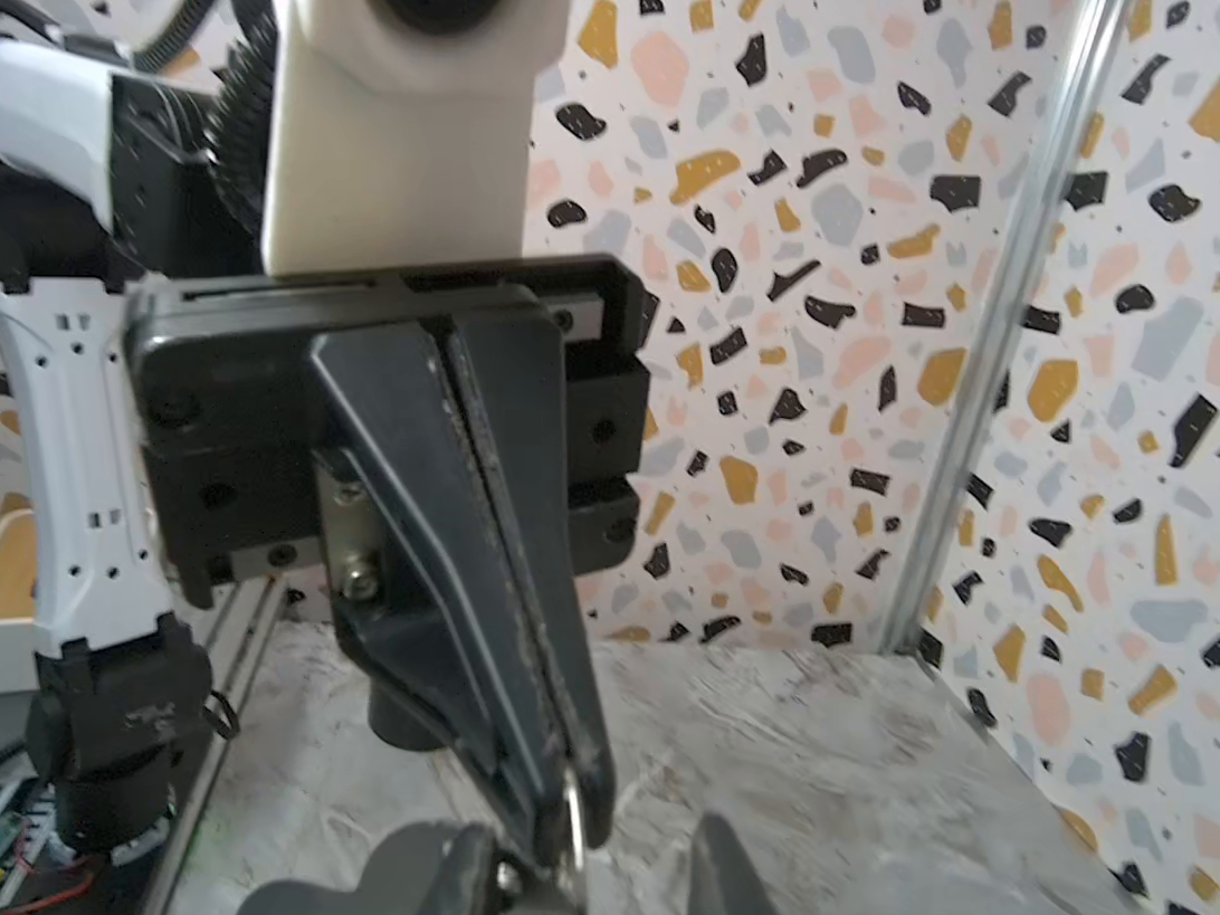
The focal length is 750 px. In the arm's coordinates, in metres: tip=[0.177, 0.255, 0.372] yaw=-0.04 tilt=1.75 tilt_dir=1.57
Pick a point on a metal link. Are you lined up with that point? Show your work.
Metal link: pixel (571, 828)
Where the gripper would land if lowered straight down: (587, 858)
Error right in the picture ≈ -0.003 m
Error up in the picture ≈ -0.001 m
Picture right, in the arm's axes = (cos(yaw), sin(yaw)) = (cos(-0.04), sin(-0.04)) = (0.999, -0.040)
Picture up, in the arm's axes = (-sin(yaw), cos(yaw)) = (0.040, 0.999)
Move = error right × picture right + error up × picture up = -0.003 × (0.999, -0.040) + (-0.001) × (0.040, 0.999) = (-0.003, -0.001) m
Goal = tip + move = (0.177, 0.255) + (-0.003, -0.001) = (0.174, 0.254) m
Length of the move = √((-0.003)² + (-0.001)²) = 0.003 m
Lined up (within 0.02 m)? 0.003 < 0.02, so yes
